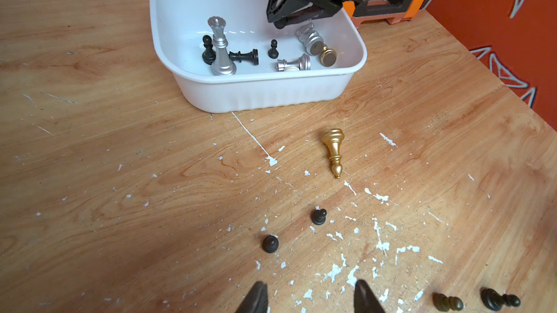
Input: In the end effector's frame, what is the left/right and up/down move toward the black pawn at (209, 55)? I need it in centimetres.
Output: Left by 13.4 centimetres, then up by 8.6 centimetres.
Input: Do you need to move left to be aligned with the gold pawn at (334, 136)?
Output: No.
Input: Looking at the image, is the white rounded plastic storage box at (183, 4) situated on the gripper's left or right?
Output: Left.
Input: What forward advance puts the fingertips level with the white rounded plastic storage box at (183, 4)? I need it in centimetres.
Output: ~27.0 centimetres.
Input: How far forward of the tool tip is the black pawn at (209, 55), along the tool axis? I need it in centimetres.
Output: ~25.8 centimetres.
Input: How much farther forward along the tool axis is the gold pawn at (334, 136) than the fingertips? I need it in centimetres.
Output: ~19.1 centimetres.
